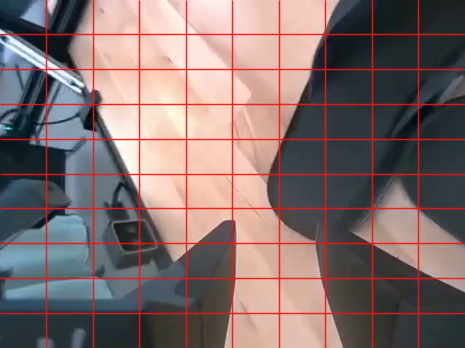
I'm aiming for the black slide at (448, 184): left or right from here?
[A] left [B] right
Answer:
[B] right
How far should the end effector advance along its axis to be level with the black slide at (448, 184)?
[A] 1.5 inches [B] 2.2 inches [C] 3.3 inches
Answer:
[C] 3.3 inches
